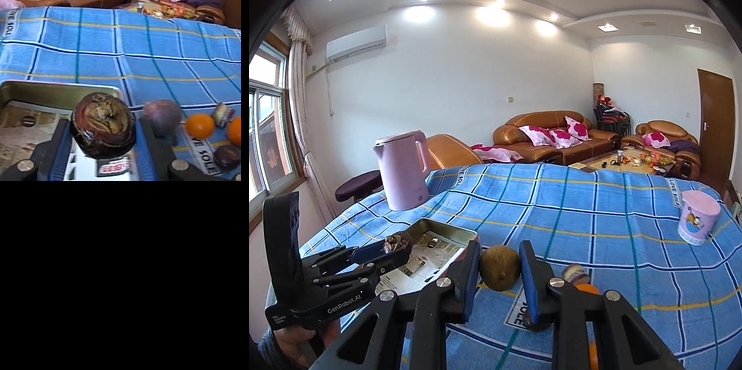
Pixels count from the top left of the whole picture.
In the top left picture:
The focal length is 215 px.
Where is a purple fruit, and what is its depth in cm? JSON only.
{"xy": [161, 118], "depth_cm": 23.7}
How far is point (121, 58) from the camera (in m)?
0.42
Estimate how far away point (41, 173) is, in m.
0.07
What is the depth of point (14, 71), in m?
0.34
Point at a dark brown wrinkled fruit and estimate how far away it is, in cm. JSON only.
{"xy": [103, 131], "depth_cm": 10.9}
